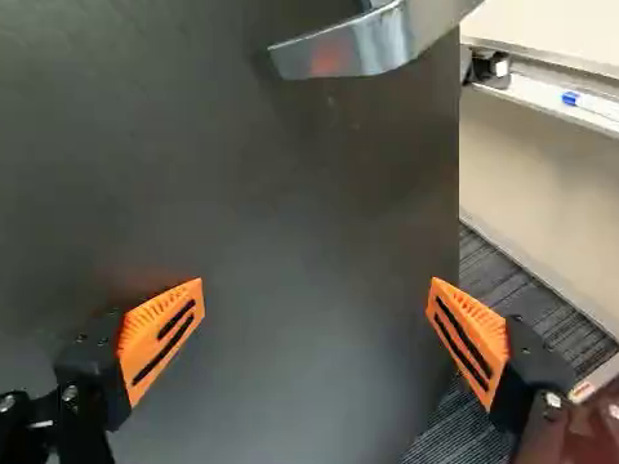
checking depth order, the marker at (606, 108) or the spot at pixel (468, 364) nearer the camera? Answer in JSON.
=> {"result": "spot at pixel (468, 364)"}
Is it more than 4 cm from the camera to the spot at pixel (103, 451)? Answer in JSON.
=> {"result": true}
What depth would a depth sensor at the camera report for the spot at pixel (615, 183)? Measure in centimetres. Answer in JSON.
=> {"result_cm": 63.5}
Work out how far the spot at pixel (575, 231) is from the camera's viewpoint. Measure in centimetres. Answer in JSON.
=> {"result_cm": 77.6}
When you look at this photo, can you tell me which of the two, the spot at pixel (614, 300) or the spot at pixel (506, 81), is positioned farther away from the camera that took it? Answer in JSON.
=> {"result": "spot at pixel (614, 300)"}
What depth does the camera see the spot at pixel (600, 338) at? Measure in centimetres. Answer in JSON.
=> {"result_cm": 81.1}
